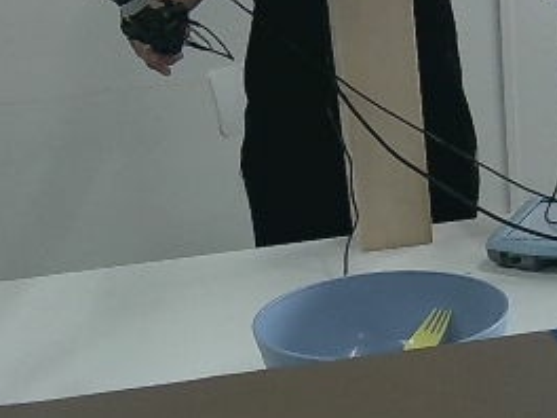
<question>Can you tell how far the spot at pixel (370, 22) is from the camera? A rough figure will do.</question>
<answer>119 cm</answer>
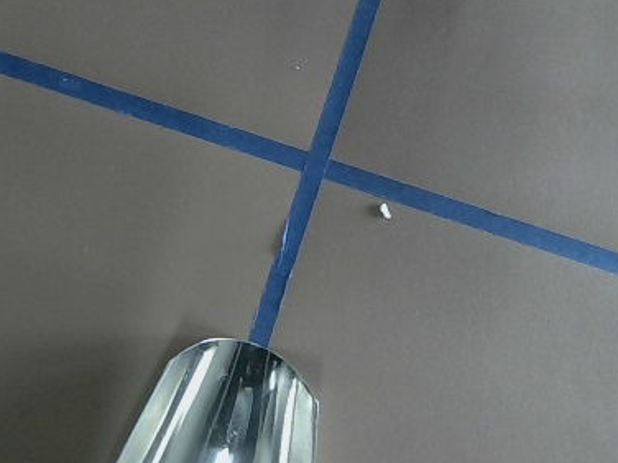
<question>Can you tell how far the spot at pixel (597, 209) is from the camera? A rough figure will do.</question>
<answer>37 cm</answer>
